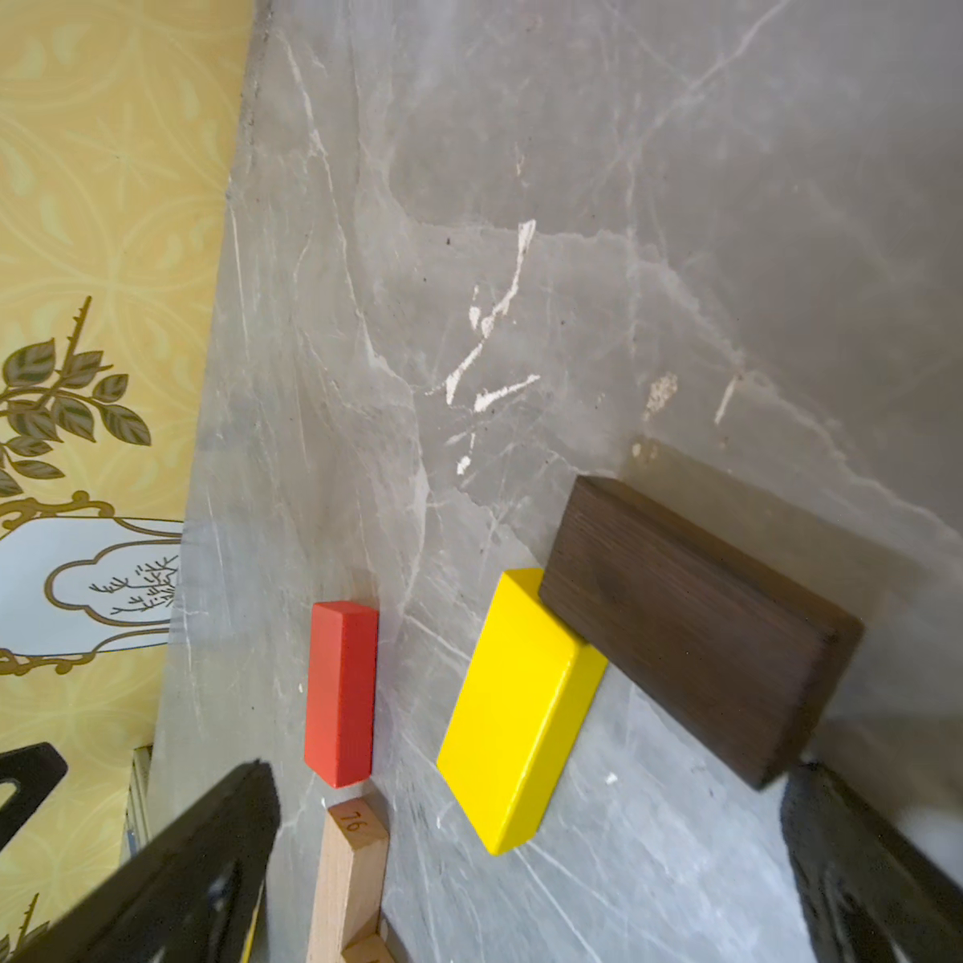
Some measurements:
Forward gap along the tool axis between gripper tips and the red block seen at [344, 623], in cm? 9
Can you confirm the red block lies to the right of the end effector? No.
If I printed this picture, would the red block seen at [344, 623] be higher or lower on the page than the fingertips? Higher.
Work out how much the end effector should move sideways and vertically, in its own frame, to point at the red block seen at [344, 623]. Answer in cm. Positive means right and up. [-6, -4]
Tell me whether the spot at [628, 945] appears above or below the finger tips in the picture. Below.
